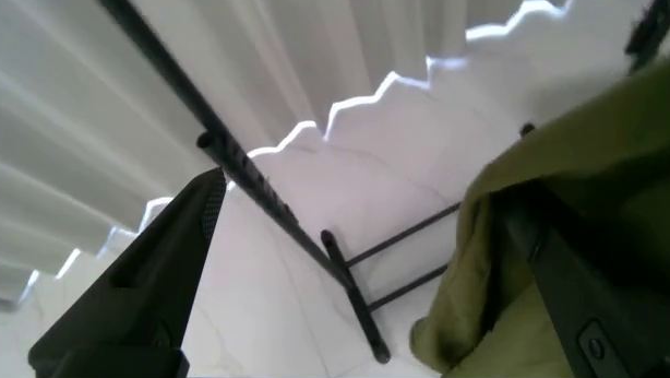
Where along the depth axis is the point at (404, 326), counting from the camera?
94.2 centimetres

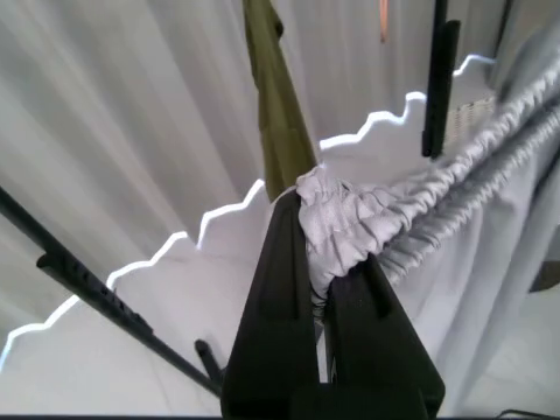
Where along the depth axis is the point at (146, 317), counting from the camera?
128.0 centimetres

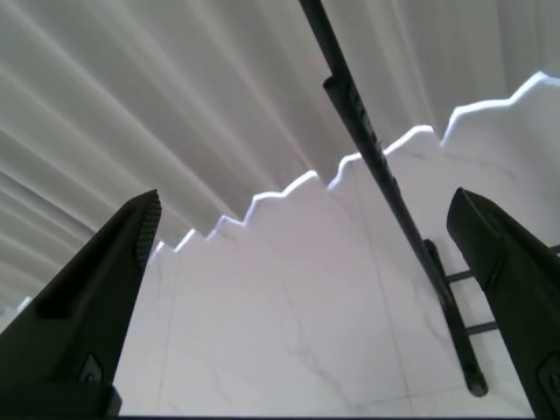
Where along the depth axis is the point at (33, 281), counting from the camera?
167.7 centimetres

